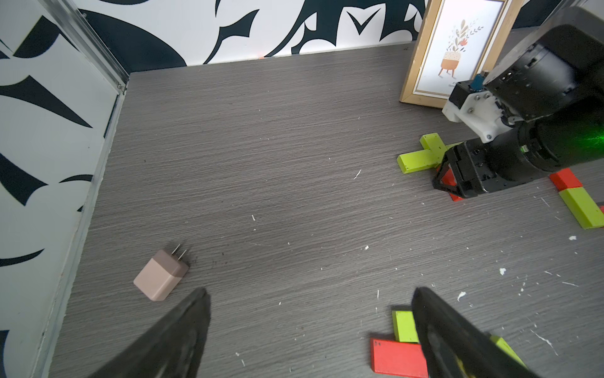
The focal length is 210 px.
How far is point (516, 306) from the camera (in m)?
0.278
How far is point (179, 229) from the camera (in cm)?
32.3
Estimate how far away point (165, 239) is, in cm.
31.5
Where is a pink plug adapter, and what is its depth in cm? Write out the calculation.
Position in the image: (159, 277)
Opposite edges: (150, 259), (178, 282)
Span in the image = √((178 − 150)² + (282 − 259)²) = 36 px
Actual span ≈ 4.7 cm
Depth = focal length × actual span / span in the image = 210 × 4.7 / 36 = 27.4 cm
